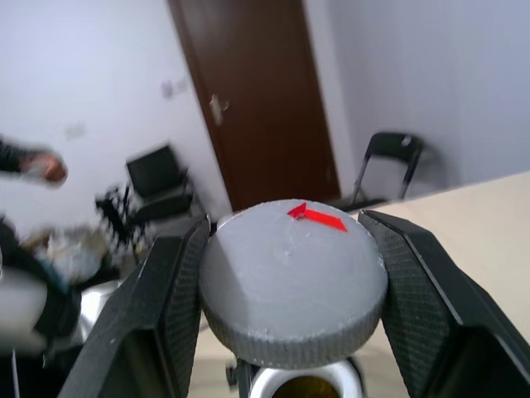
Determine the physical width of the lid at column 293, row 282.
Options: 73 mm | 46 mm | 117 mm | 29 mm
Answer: 46 mm
